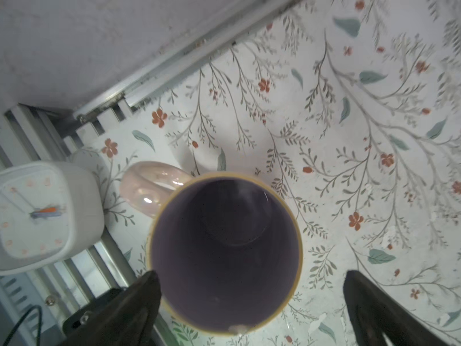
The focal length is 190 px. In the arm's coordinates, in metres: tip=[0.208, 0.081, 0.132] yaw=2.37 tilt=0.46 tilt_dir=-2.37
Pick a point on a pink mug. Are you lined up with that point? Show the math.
Pink mug: pixel (224, 240)
Where the gripper would land: (256, 217)
Offset right in the picture ≈ -0.036 m
Offset up in the picture ≈ -0.024 m
Picture right, in the arm's axes = (cos(yaw), sin(yaw)) = (cos(2.37), sin(2.37)) = (-0.717, 0.697)
Picture up, in the arm's axes = (-sin(yaw), cos(yaw)) = (-0.697, -0.717)
Move = offset right * picture right + offset up * picture up = -0.036 * (-0.717, 0.697) + (-0.024) * (-0.697, -0.717) = (0.043, -0.008) m
Target = tip + move = (0.208, 0.081) + (0.043, -0.008) = (0.251, 0.073) m
Length of the move = sqrt(0.043^2 + (-0.008)^2) = 0.044 m
Lined up (within 0.02 m)? 0.044 >= 0.02, so no
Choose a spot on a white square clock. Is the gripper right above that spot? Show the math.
White square clock: pixel (39, 216)
Where the gripper would land: (256, 217)
Offset right in the picture ≈ -0.206 m
Offset up in the picture ≈ 0.010 m
Picture right, in the arm's axes = (cos(yaw), sin(yaw)) = (cos(2.37), sin(2.37)) = (-0.717, 0.697)
Picture up, in the arm's axes = (-sin(yaw), cos(yaw)) = (-0.697, -0.717)
Move = offset right * picture right + offset up * picture up = -0.206 * (-0.717, 0.697) + 0.010 * (-0.697, -0.717) = (0.141, -0.151) m
Target = tip + move = (0.208, 0.081) + (0.141, -0.151) = (0.349, -0.070) m
Length of the move = sqrt(0.141^2 + (-0.151)^2) = 0.207 m
Lined up (within 0.02 m)? 0.207 >= 0.02, so no
